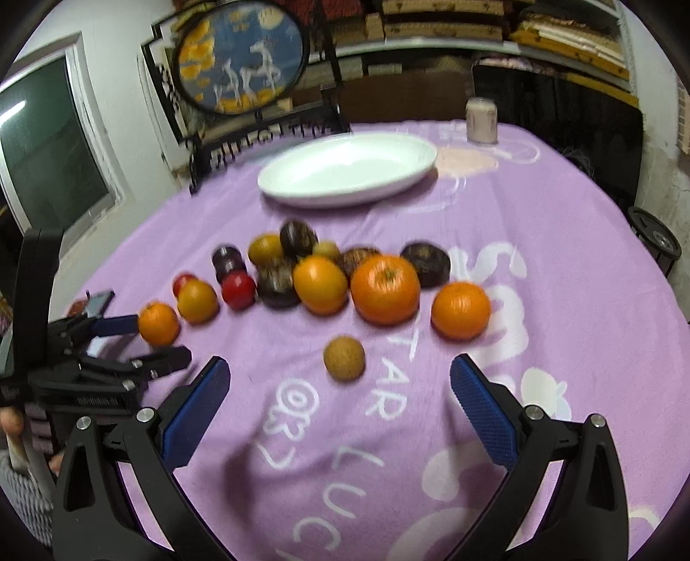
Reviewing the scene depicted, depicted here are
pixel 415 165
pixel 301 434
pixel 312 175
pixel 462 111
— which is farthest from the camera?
pixel 462 111

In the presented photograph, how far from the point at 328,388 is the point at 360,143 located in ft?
1.359

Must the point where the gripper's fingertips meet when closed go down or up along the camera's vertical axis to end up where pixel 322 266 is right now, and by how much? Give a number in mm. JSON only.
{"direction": "up", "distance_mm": 47}

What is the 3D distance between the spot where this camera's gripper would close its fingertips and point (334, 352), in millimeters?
17

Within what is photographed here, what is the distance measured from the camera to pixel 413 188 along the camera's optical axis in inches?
12.05

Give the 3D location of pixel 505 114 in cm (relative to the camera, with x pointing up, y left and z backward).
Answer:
(179.4, -174.9, -201.4)

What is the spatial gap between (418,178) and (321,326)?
0.209 metres

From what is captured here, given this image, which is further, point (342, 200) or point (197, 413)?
point (342, 200)

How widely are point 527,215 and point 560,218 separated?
1.74 inches

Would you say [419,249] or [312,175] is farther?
[312,175]

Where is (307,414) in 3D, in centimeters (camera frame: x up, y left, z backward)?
(-7.5, 2.0, -13.7)

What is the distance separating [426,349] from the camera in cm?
15.3

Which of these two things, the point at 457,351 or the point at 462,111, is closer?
the point at 457,351

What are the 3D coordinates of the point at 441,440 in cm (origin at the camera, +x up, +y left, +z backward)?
(-8.0, -5.1, -11.1)

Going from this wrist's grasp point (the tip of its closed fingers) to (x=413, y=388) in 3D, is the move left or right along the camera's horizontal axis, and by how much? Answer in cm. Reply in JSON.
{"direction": "right", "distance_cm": 3.9}

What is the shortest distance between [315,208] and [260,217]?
2.93 inches

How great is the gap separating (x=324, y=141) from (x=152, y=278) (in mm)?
365

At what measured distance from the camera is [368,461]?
0.111 metres

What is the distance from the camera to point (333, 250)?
0.687ft

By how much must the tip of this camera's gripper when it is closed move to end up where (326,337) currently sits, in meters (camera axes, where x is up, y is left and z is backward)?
(-0.001, 0.011, -0.046)

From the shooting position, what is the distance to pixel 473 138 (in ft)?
1.357

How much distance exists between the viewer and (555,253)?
0.178 m

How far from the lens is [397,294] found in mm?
157

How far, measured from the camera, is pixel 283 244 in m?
0.222

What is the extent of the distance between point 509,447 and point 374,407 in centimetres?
8.7

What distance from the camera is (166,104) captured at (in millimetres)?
405

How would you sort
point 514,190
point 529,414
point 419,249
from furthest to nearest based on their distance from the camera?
point 514,190, point 419,249, point 529,414
